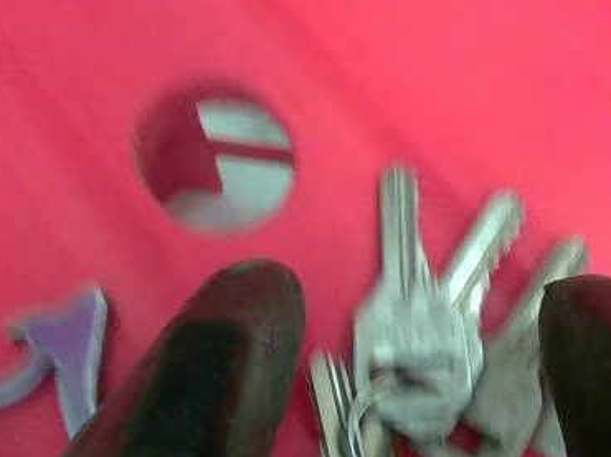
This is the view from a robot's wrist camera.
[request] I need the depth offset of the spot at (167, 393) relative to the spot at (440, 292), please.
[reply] -5.0 centimeters
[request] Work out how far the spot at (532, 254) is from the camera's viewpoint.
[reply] 11.9 centimeters
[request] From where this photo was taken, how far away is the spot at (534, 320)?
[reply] 11.0 centimeters
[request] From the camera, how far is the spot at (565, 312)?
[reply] 9.6 centimeters
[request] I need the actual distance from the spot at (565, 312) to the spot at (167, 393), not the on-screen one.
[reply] 6.1 centimeters
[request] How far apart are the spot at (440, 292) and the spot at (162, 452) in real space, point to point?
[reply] 6.7 centimeters
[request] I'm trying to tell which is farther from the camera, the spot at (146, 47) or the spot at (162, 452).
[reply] The spot at (146, 47)
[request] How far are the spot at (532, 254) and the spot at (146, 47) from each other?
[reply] 8.7 centimeters
